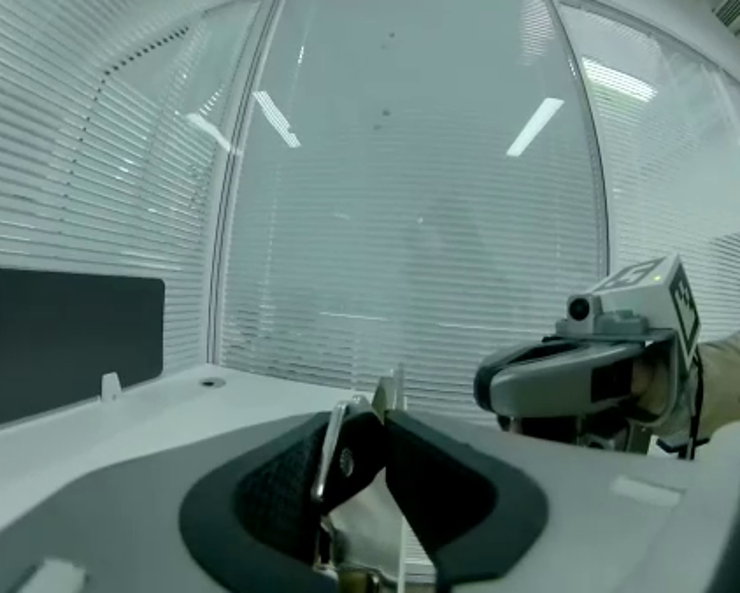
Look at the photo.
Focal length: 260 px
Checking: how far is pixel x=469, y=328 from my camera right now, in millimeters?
About 693 millimeters.

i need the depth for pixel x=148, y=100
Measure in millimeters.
About 427 millimeters.

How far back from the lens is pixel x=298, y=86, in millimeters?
About 778 millimeters.

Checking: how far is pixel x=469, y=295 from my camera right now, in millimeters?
About 694 millimeters.

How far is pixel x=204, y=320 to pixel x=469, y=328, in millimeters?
About 805 millimeters.

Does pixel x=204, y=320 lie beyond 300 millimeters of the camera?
Yes.

